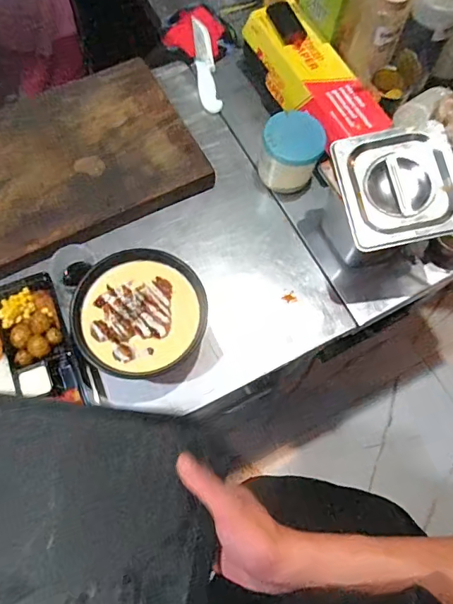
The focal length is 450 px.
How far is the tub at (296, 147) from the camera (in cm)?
79.7
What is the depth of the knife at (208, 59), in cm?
91.7
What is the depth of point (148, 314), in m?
0.656
